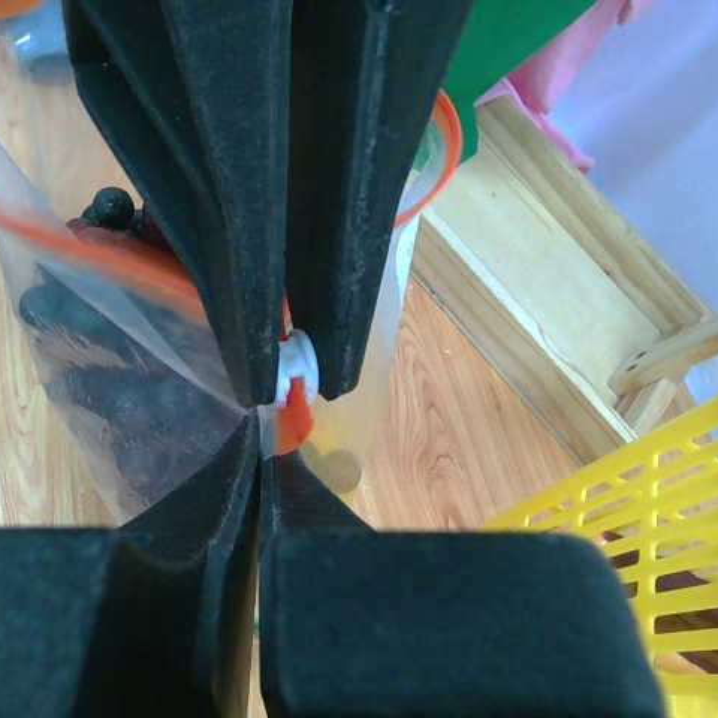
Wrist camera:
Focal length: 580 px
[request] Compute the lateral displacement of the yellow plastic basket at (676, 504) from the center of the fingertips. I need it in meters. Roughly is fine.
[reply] Looks like 0.18 meters right.
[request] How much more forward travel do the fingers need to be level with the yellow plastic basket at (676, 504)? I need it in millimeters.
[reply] 31 millimeters forward.
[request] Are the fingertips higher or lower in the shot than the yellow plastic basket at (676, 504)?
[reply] In the shot, the fingertips appear higher than the yellow plastic basket at (676, 504).
